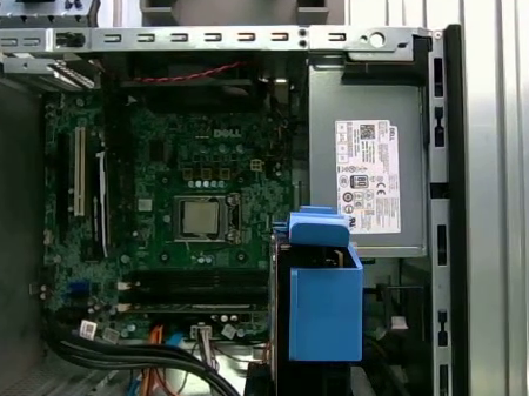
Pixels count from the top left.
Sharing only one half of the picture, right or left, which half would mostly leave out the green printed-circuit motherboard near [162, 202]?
right
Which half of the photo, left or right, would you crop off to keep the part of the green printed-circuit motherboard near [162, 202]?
right
